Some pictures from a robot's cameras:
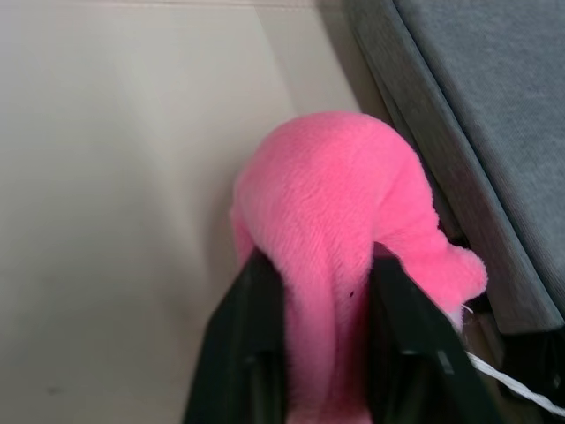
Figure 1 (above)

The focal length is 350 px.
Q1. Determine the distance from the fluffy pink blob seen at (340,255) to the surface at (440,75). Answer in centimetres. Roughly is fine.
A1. about 10 cm

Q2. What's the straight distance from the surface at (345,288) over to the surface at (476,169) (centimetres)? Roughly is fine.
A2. about 9 cm

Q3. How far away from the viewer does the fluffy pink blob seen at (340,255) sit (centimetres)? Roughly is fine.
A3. about 7 cm

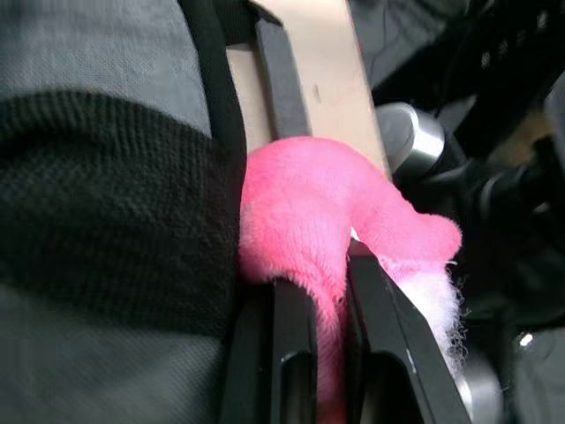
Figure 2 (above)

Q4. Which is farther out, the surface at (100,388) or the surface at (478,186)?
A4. the surface at (478,186)

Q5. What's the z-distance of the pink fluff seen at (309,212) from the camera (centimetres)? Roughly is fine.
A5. about 8 cm

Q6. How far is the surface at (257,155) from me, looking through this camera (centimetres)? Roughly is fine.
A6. about 10 cm

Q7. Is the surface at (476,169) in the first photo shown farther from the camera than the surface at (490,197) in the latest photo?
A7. nope

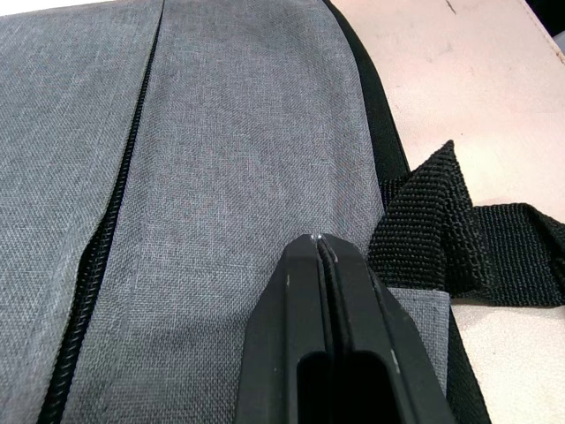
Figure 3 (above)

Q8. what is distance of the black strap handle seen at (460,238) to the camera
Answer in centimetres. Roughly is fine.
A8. about 9 cm

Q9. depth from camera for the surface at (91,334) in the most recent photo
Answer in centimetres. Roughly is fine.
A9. about 8 cm

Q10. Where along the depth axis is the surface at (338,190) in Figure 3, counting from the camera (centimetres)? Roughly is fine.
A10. about 11 cm

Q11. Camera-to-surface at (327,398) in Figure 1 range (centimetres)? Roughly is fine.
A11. about 7 cm

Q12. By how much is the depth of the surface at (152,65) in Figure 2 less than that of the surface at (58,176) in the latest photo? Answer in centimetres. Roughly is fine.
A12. 2 cm

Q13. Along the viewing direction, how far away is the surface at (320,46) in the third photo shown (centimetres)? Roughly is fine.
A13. about 14 cm

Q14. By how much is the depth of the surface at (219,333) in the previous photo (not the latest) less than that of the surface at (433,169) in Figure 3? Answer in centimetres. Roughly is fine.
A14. 3 cm

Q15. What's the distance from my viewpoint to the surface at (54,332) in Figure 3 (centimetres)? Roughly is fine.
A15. about 8 cm

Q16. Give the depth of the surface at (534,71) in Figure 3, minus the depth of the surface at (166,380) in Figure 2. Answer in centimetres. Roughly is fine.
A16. 8 cm

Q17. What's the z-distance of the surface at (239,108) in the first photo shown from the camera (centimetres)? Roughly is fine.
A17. about 13 cm

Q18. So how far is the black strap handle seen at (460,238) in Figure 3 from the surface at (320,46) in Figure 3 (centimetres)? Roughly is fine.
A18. about 9 cm

